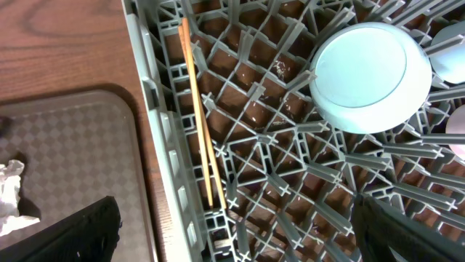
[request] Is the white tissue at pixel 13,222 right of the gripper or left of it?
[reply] I'd say left.
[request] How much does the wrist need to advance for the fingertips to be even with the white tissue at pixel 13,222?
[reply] 151 millimetres or so.
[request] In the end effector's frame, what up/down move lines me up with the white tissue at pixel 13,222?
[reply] Move the gripper 162 millimetres down.
